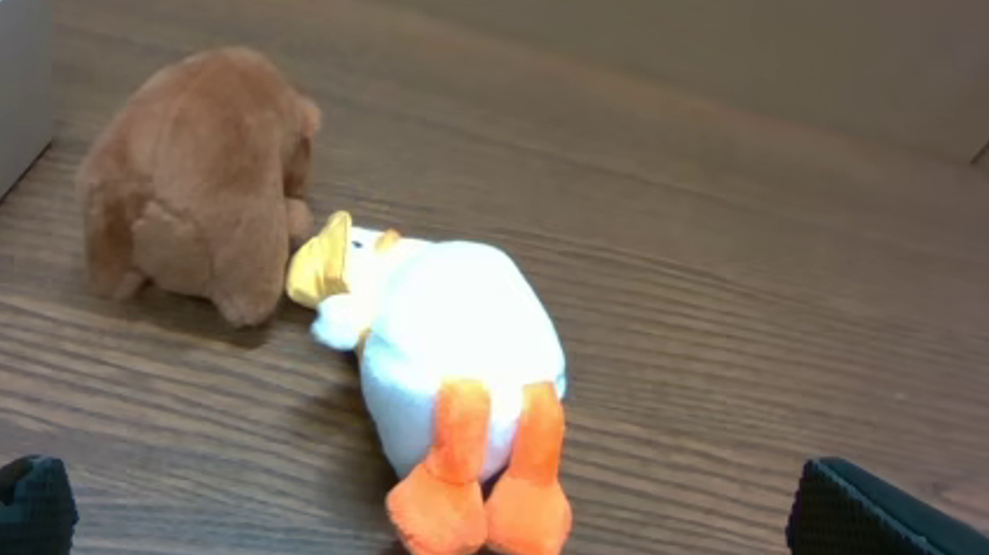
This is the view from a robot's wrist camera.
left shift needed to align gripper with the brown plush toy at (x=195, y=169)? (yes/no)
yes
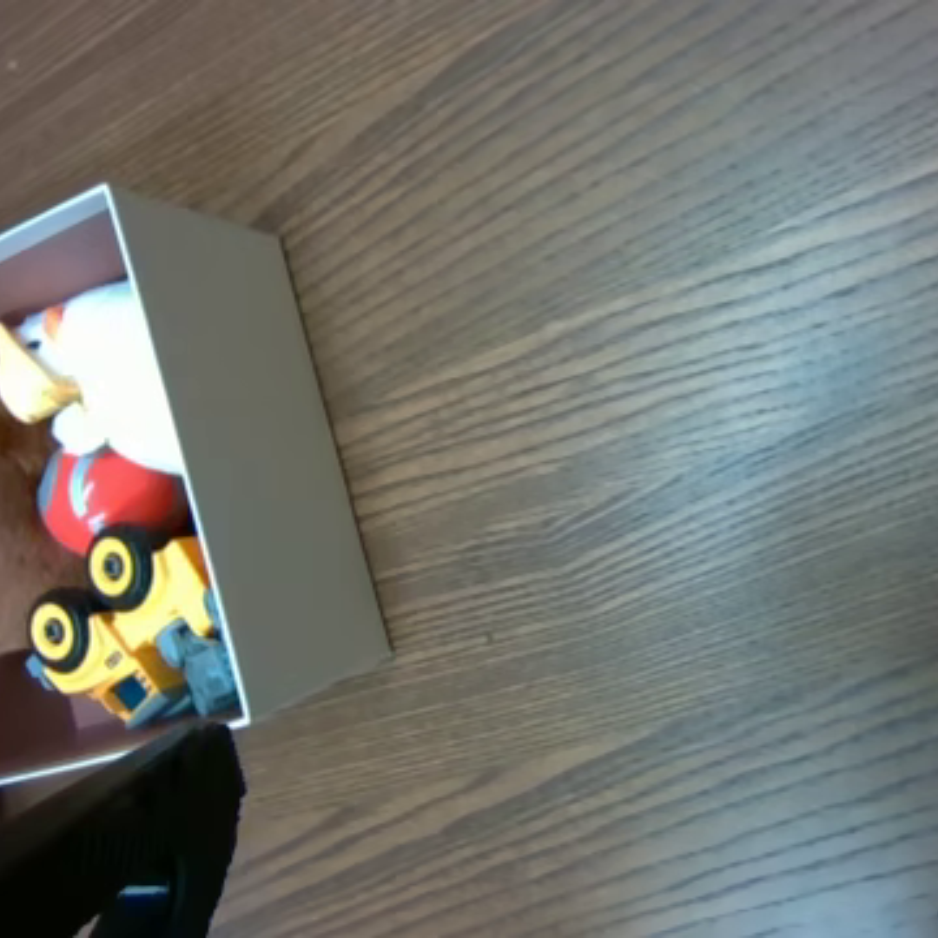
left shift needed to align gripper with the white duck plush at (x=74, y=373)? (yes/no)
yes
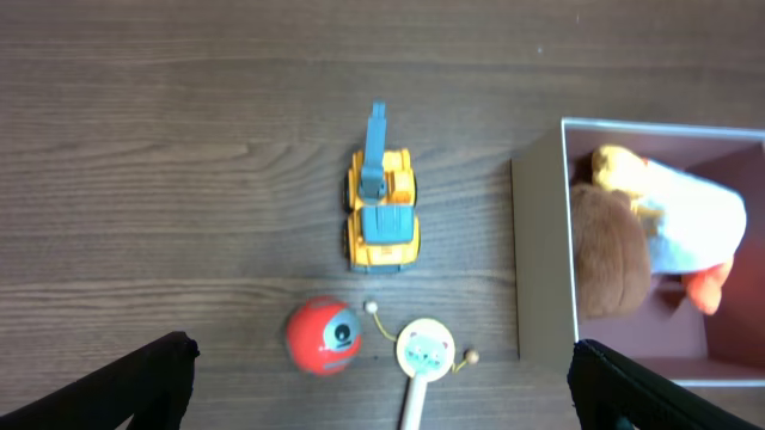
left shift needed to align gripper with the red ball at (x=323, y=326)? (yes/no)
yes
